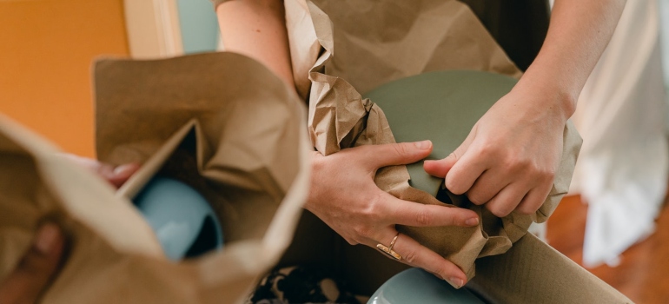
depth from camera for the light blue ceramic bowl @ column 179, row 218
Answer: 45.1 centimetres.
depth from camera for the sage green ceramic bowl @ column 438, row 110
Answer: 72.1 centimetres.
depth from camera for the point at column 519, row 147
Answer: 65.6 centimetres.
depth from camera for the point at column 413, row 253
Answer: 67.0 centimetres.
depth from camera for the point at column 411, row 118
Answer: 72.3 centimetres.
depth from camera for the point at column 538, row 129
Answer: 67.1 centimetres.
